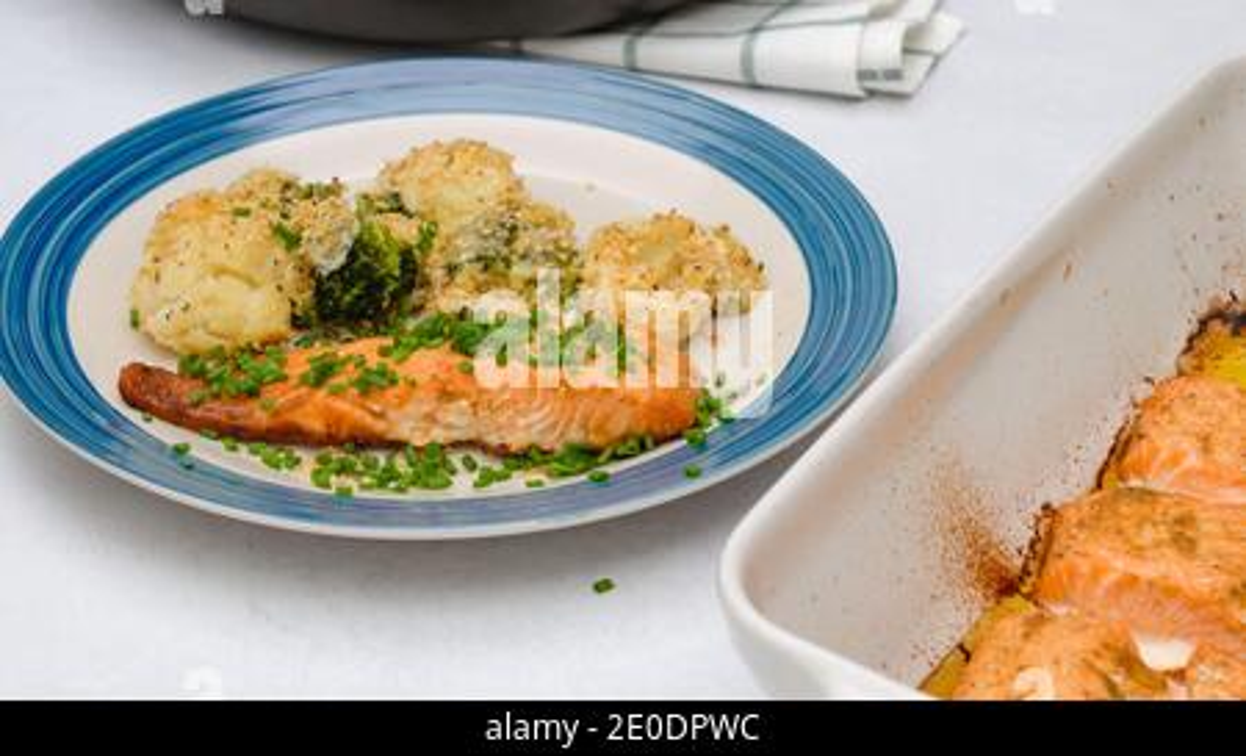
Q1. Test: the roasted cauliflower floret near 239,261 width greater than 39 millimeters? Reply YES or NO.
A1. YES

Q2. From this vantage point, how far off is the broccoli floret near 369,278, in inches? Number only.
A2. 33.3

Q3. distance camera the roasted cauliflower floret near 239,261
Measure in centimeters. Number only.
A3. 84.9

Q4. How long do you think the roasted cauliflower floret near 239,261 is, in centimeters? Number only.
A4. 7.3

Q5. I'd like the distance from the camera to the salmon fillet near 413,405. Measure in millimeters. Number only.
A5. 789

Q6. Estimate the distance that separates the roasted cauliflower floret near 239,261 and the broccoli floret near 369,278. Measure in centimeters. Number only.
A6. 4.0

